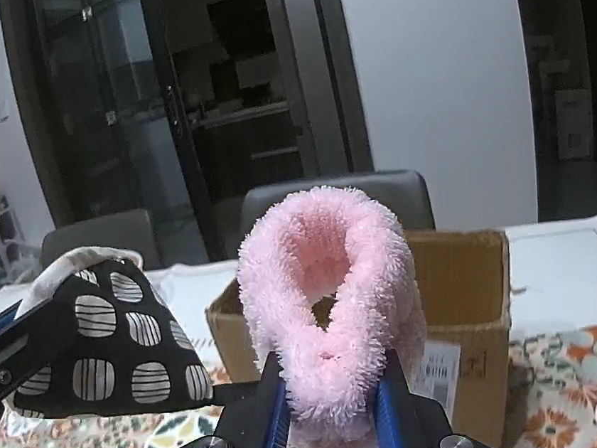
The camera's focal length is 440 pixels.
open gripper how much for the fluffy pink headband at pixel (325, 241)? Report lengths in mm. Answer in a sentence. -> The physical width of the fluffy pink headband at pixel (325, 241) comes out to 49 millimetres.
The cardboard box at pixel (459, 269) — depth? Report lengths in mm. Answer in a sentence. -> The cardboard box at pixel (459, 269) is at a depth of 397 millimetres.
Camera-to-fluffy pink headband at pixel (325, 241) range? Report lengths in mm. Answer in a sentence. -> From the look of it, the fluffy pink headband at pixel (325, 241) is 143 millimetres from the camera.
